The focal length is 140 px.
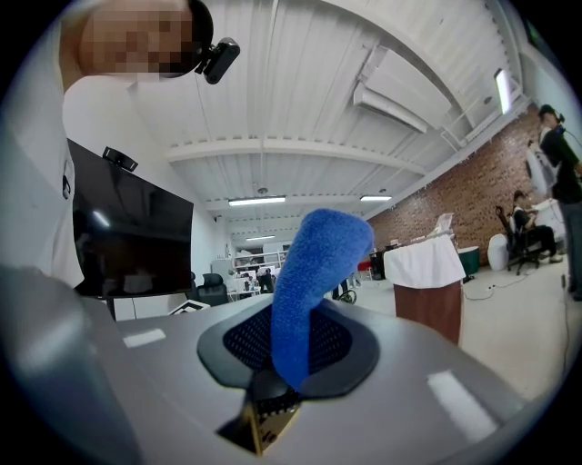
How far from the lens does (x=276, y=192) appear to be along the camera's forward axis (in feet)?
10.38

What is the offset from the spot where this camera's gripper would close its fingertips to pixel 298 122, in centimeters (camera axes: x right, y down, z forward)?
(9.2, -147.3, 145.0)

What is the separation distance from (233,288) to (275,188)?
7.406 ft

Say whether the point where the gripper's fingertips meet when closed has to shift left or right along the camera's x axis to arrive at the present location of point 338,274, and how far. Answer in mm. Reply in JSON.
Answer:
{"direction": "right", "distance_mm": 37}

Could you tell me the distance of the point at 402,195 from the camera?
11.214 ft

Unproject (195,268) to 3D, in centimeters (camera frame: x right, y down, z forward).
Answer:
(-176.3, 73.1, 215.9)

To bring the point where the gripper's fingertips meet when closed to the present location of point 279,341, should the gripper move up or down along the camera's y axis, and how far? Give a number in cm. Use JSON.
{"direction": "down", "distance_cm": 2.4}

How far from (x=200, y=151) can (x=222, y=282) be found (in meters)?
1.82

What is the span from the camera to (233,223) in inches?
164.91

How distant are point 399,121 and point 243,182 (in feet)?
9.17

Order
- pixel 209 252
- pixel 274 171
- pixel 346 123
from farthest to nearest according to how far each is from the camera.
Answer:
pixel 209 252 > pixel 274 171 > pixel 346 123

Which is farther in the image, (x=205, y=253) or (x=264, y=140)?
(x=205, y=253)

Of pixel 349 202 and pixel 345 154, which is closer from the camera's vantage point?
pixel 345 154

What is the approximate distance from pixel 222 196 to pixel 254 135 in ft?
5.75

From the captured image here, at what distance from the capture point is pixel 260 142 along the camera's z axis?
1.70m

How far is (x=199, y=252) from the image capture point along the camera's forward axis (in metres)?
2.44

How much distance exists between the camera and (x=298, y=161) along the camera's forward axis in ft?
7.40

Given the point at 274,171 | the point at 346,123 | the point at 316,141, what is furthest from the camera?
the point at 274,171

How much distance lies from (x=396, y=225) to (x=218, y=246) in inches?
210.02

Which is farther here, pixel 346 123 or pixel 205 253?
pixel 205 253

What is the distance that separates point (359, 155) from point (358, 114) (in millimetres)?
713

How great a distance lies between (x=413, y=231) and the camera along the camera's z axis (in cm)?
315.2

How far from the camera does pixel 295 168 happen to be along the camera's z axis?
2432 millimetres

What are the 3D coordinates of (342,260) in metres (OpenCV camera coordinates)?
(0.032, 0.020, 0.083)

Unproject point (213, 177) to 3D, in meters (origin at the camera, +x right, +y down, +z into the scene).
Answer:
(-1.482, -0.959, 2.279)

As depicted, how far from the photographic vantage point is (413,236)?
3.15m

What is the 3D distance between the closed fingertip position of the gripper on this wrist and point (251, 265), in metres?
4.50
